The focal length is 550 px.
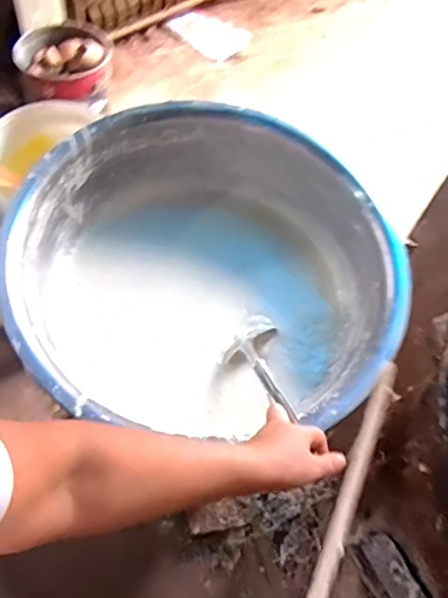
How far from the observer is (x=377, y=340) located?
0.75 metres

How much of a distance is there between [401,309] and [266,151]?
348 mm

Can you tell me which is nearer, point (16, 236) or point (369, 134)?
point (16, 236)

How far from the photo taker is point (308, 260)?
91.6 cm

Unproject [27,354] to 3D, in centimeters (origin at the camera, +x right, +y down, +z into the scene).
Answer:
(-24.1, 6.8, 66.7)

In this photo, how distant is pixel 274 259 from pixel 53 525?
2.076ft

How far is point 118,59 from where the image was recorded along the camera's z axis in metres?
2.26

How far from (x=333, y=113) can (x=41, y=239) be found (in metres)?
1.78

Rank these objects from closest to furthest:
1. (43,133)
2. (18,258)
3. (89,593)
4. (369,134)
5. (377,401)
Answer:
1. (377,401)
2. (18,258)
3. (43,133)
4. (89,593)
5. (369,134)

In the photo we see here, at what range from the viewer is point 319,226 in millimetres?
881

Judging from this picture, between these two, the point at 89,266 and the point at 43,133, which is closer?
the point at 89,266

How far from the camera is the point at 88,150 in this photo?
0.83m

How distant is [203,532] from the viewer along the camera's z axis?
1.29 metres

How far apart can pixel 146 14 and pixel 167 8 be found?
111mm

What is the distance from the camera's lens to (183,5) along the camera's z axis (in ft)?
7.63

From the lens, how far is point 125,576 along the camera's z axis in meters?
1.26

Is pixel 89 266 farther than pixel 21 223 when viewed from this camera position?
Yes

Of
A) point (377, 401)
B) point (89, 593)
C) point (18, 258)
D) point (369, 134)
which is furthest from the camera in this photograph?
point (369, 134)

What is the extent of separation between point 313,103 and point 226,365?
1.76 meters

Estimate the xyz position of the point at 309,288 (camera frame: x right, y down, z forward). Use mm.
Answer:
(137, -19, 903)

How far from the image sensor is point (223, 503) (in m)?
1.29

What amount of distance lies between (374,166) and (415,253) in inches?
47.14

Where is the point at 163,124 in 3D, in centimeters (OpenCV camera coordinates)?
(-10.0, -28.8, 89.0)
